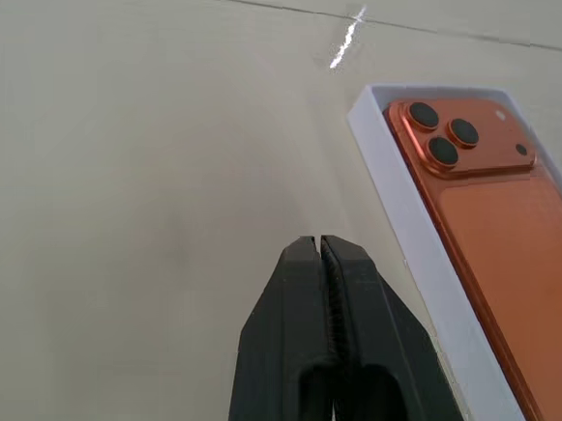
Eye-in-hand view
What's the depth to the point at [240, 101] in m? 0.172 meters.
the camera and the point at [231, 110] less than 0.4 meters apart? Yes.
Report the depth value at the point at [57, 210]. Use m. 0.123 meters.
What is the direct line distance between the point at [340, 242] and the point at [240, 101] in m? 0.108 meters.
